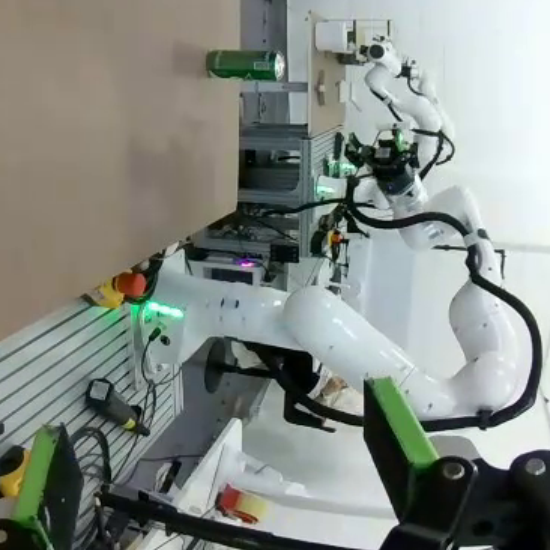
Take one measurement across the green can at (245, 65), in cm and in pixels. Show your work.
True size ≈ 14.2 cm
Edge pixels: (206, 63), (284, 67)
Apparent size = √((284 − 206)² + (67 − 63)²) = 78 px
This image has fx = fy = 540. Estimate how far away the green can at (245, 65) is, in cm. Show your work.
Distance = focal length × true size ÷ apparent size = 540 × 14.2 ÷ 78 = 98.3 cm
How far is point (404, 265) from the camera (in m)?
3.300
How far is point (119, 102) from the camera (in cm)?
69.7
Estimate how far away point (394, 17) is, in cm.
388.9
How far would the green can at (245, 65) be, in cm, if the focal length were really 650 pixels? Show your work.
Distance = focal length × true size ÷ apparent size = 650 × 14.2 ÷ 78 = 118.3 cm
